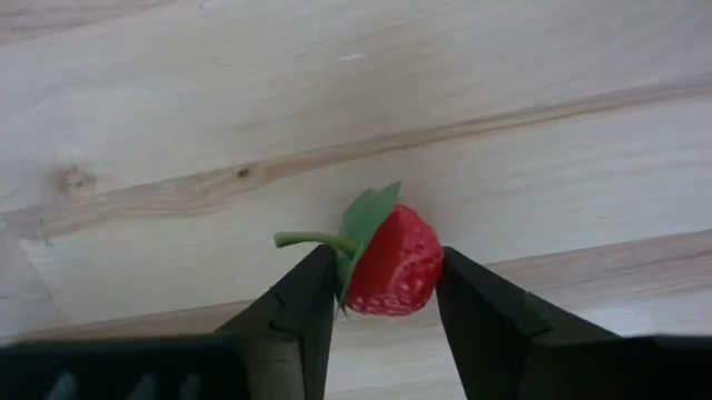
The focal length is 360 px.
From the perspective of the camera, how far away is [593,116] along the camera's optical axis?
10.1 cm

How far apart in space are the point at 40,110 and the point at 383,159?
104 mm

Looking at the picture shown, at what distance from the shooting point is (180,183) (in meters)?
0.114

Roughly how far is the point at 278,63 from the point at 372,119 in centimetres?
3.0

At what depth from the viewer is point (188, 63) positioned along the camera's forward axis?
10.1 cm

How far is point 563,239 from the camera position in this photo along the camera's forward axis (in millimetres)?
114

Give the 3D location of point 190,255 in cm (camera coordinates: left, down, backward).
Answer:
(5.7, 1.8, -12.3)

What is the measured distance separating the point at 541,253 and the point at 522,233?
1.0cm

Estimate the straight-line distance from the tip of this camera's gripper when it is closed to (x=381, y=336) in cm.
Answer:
3.7

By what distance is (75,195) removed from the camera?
0.383ft

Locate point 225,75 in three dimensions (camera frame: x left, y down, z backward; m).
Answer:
(0.038, -0.036, -0.101)

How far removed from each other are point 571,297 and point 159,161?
5.60 inches

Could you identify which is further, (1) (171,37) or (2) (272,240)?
(2) (272,240)

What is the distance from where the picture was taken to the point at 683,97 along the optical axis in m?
0.098

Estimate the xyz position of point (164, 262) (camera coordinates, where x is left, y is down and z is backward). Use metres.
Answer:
(0.068, 0.021, -0.124)

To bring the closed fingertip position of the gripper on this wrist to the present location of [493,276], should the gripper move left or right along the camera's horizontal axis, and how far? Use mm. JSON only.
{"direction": "right", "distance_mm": 21}

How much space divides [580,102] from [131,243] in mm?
147

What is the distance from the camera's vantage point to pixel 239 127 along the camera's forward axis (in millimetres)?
106

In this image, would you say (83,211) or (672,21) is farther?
(83,211)

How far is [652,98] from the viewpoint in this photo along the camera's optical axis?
98mm

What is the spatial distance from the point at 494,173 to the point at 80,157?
0.422 feet

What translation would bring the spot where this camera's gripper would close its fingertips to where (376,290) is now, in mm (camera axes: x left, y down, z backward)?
(6, 3, 17)

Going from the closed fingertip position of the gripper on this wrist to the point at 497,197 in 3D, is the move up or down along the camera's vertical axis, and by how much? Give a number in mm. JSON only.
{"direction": "up", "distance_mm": 21}

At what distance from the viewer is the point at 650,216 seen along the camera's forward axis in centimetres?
11.0

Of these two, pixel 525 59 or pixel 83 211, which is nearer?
pixel 525 59
